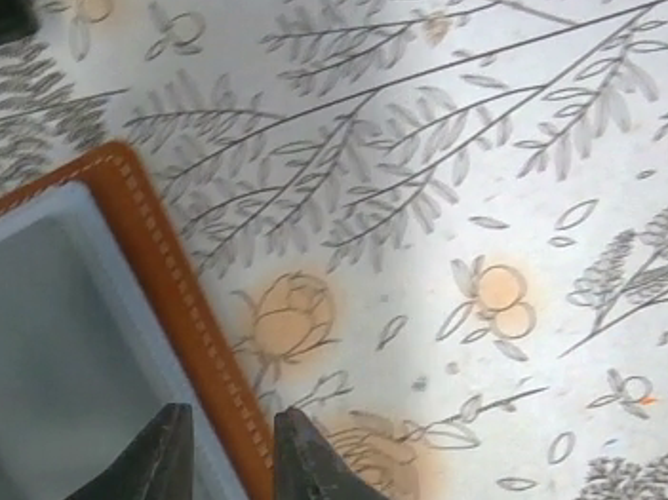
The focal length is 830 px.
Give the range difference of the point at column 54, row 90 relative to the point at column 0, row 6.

About 0.034 meters

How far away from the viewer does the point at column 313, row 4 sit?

About 0.177 meters

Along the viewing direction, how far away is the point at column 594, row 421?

About 0.183 meters

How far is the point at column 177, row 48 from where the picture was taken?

About 0.175 meters

